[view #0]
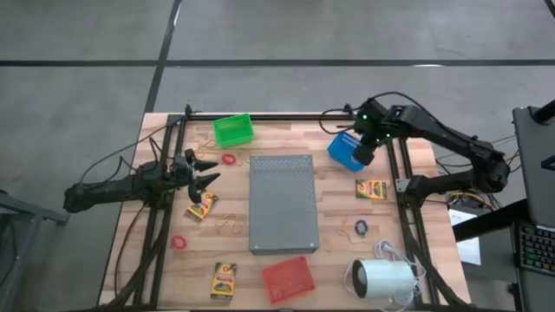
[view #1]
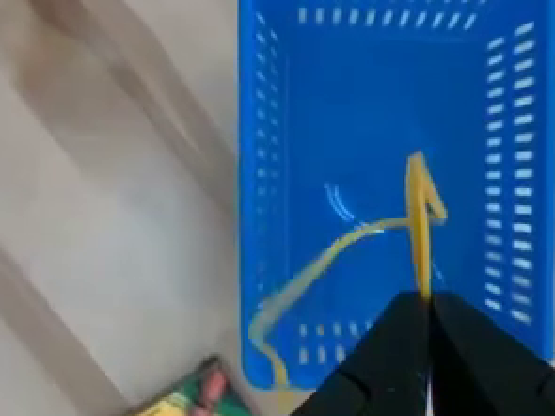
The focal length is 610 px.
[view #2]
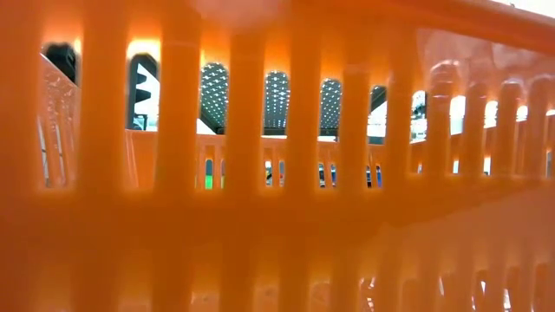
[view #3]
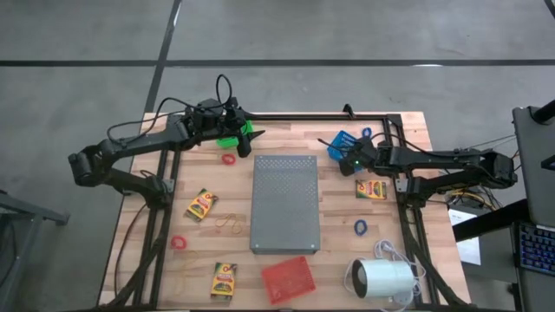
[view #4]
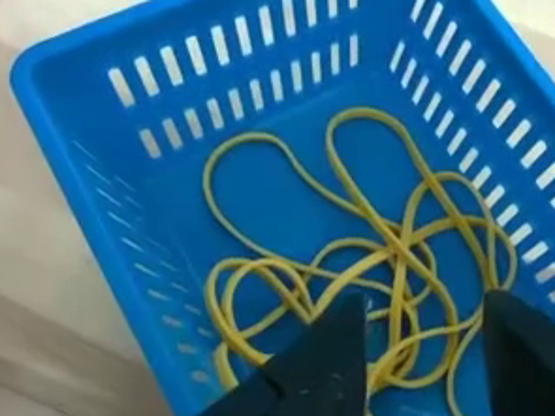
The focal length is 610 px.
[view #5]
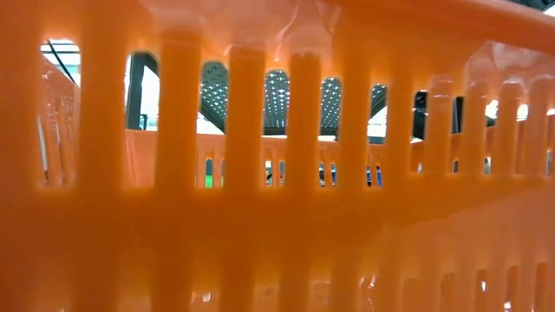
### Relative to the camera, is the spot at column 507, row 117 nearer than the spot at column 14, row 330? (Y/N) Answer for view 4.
Y

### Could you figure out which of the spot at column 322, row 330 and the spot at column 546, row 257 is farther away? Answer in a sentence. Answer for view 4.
The spot at column 546, row 257 lies farther out.

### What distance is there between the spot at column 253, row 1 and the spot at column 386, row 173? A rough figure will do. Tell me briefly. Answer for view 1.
~9 cm

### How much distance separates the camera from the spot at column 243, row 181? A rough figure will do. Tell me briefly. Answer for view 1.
21 cm from the camera.

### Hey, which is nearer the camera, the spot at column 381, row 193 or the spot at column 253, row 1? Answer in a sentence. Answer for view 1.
The spot at column 253, row 1 is nearer.

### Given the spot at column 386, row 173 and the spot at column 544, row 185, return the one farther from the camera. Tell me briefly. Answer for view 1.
Probably the spot at column 386, row 173.

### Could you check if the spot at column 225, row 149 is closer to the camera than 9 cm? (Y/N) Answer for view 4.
N

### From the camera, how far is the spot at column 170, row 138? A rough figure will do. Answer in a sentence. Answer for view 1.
The spot at column 170, row 138 sits about 27 cm away.

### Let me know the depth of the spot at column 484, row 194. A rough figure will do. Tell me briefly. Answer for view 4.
Estimated at 18 cm.

